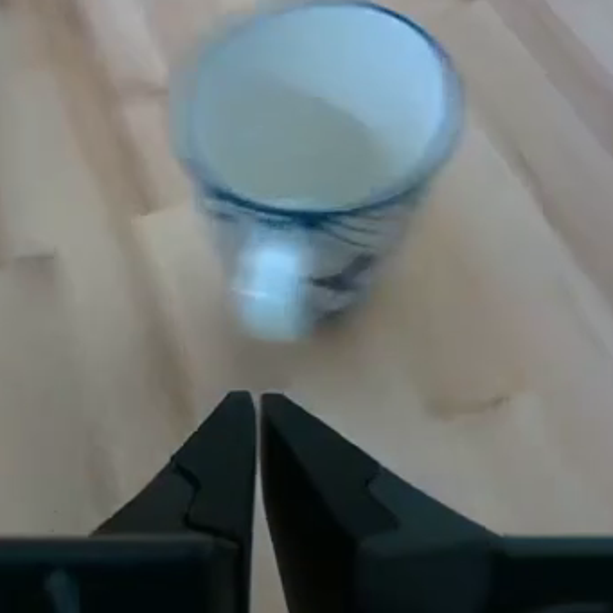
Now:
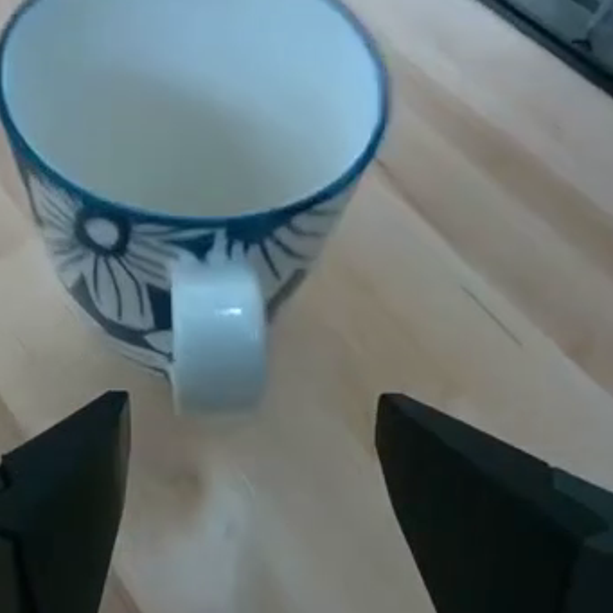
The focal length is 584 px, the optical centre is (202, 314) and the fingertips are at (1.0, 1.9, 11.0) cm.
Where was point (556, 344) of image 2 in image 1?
out of view
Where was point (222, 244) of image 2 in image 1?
[292, 227]
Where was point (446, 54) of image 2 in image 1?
out of view
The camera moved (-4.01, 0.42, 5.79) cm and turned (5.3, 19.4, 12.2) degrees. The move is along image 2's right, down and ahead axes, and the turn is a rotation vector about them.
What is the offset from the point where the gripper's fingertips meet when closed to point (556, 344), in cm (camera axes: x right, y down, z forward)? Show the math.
Match in image 1: out of view, so can't triangulate
Depth ≈ 22.2 cm
Right of the camera = (x - centre x) · depth / focal length = (556 - 202) · 22.2 / 584 = 13.5 cm
Down from the camera = (y - centre y) · depth / focal length = (344 - 314) · 22.2 / 584 = 1.1 cm
From the fingertips = (right, down, depth) - fingertips = (13.5, 1.1, 22.2) - (1.0, 1.9, 11.0) = (12.5, -0.8, 11.2) cm
Would the fingertips close on that exact spot? no
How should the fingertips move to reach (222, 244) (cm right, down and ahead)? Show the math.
Match in image 1: (292, 227)
Lens distortion: small
Without the rotation = (292, 227) rotated by (-5.3, -19.4, -12.2) degrees = (79, 285)
Shift in x = 79 - 222 = -143 px
Pixels from centre = 79 - 202 = -123 px
Depth = (focal length · move right - pixels from centre · move ahead) / shift = (584 · (-4.01) - (-123) · 5.79) / (-143) = (-2341.84 - (-712.17)) / (-143) = -1629.67 / (-143) = 11.4 cm
Right of the camera = (x - centre x) · depth / focal length = (222 - 202) · 11.4 / 584 = 0.4 cm
Down from the camera = (y - centre y) · depth / focal length = (244 - 314) · 11.4 / 584 = -1.4 cm
From the fingertips = (right, down, depth) - fingertips = (0.4, -1.4, 11.4) - (1.0, 1.9, 11.0) = (-0.6, -3.3, 0.4) cm
Would the fingertips close on that exact spot? no
